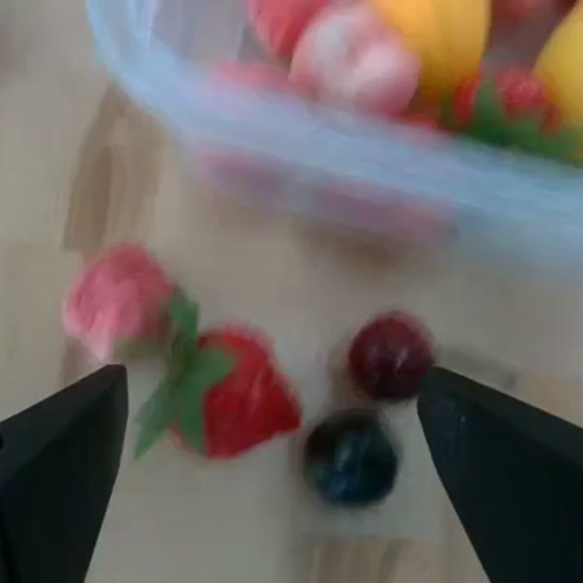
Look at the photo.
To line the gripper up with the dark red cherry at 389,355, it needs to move 0.03 m to the right.
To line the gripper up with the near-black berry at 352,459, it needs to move 0.02 m to the right.
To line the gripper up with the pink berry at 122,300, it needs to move 0.04 m to the left.
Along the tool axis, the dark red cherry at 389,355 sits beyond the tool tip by 0.02 m.
